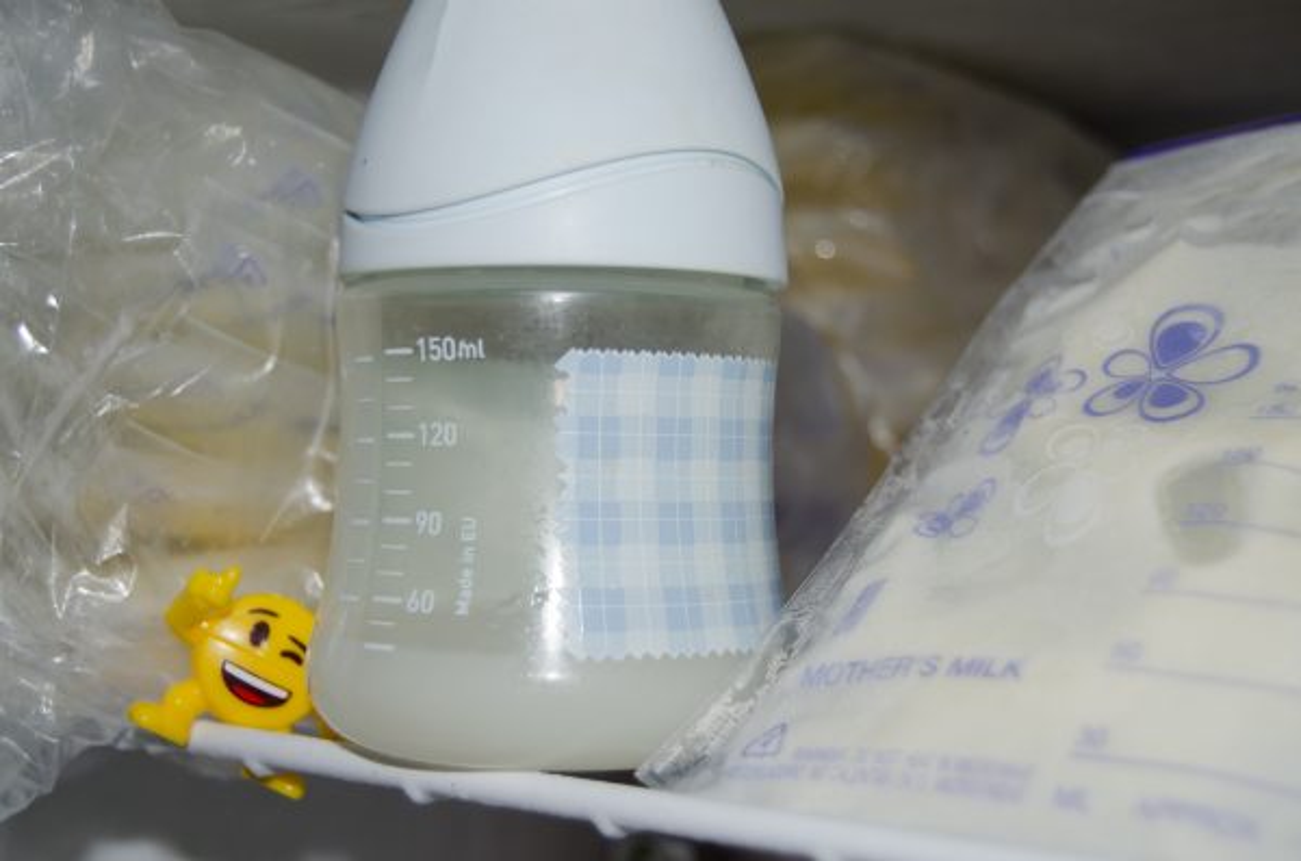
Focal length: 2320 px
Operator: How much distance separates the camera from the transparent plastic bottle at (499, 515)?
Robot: 0.306 m
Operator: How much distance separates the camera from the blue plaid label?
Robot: 0.312 m
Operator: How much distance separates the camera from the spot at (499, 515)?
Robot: 0.306 m
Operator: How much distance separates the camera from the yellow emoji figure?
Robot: 0.330 m
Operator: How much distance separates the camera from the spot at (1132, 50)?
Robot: 0.420 m
